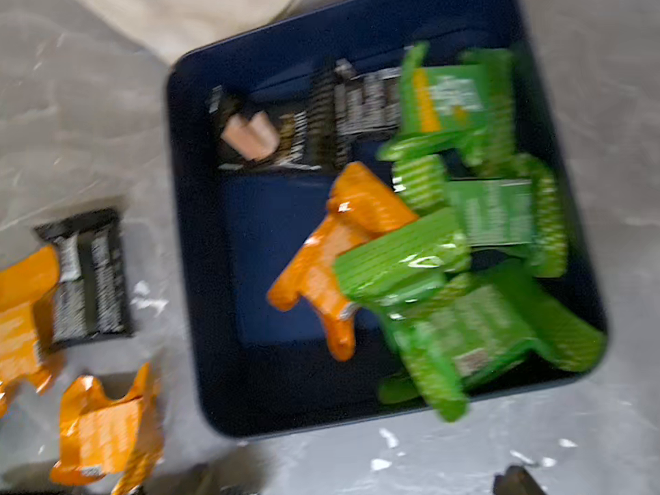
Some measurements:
Sideways, where's the navy storage box at (190, 255) compared to the fingertips?
Answer: Left 0.081 m.
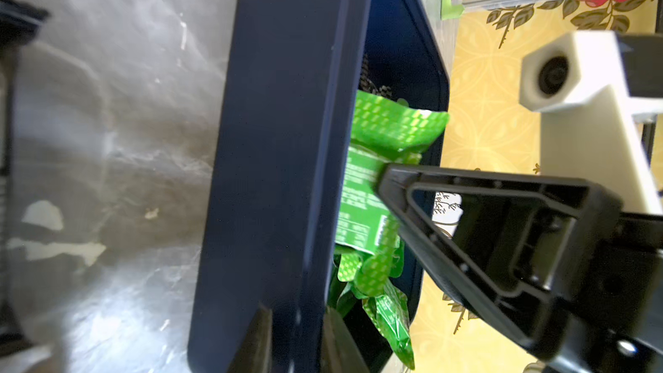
Sideways, where's the navy storage box at (279, 141) compared to the fingertips?
Answer: Left 0.004 m.
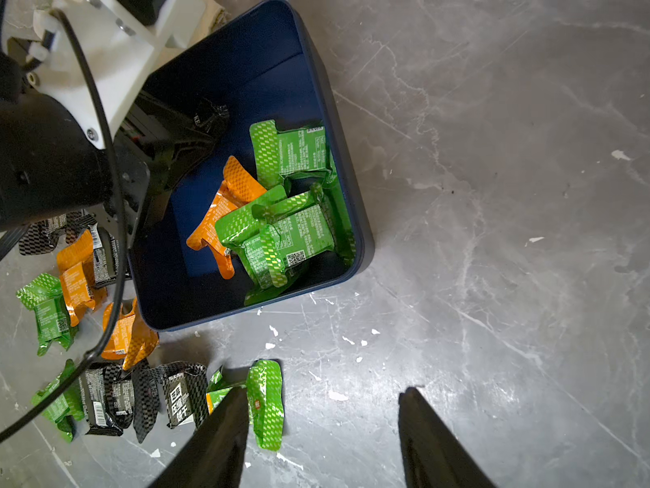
Sideways, where's the navy storage box at (181, 291) compared to the fingertips?
Answer: Left 0.130 m.
